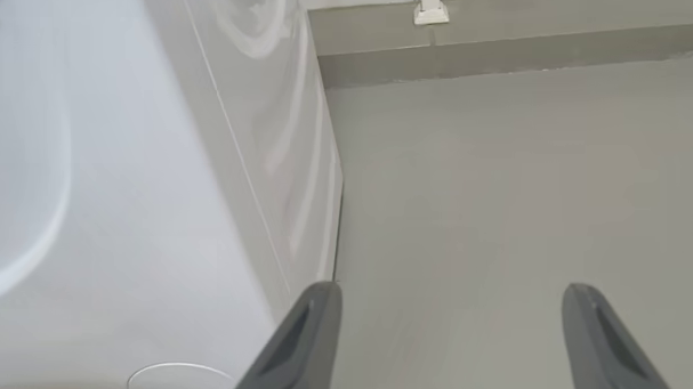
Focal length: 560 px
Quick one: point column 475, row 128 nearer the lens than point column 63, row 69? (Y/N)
N
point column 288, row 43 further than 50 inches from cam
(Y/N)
N
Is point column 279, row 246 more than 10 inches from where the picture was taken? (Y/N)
Y
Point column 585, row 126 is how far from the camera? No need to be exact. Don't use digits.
Thirty-eight inches
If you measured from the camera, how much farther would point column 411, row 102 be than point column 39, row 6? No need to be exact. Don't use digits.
Thirty-one inches
